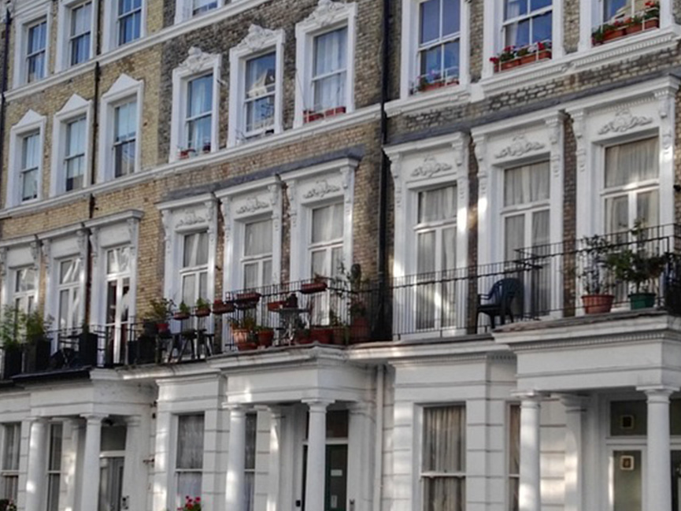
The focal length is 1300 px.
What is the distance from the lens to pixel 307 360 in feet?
74.3

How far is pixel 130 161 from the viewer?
30.0 m

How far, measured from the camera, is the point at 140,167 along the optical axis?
96.2 feet

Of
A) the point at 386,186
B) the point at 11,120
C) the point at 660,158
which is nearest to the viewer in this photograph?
the point at 660,158

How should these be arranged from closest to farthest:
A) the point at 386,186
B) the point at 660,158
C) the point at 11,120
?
1. the point at 660,158
2. the point at 386,186
3. the point at 11,120

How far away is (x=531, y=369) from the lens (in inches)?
754

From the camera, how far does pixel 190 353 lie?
86.0ft

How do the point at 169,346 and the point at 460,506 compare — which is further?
the point at 169,346

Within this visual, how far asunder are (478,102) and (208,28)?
26.9 feet

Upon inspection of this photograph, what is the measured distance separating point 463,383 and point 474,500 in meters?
1.89

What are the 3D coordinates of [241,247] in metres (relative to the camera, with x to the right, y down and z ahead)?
(-2.01, -0.15, 26.42)

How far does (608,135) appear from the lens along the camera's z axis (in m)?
20.1

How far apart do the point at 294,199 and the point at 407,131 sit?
3.03m

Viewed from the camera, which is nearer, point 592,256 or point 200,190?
point 592,256

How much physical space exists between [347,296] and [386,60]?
442cm

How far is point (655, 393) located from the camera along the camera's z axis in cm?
1771

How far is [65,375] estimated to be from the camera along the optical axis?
2859 cm

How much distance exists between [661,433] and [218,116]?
43.4ft

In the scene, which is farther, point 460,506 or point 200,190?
point 200,190

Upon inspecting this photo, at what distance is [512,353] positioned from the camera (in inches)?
806

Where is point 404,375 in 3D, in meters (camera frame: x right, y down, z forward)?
(1.09, 2.04, 22.11)

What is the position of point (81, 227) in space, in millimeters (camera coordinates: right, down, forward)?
(-6024, -634, 30406)

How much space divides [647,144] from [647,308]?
10.4 feet
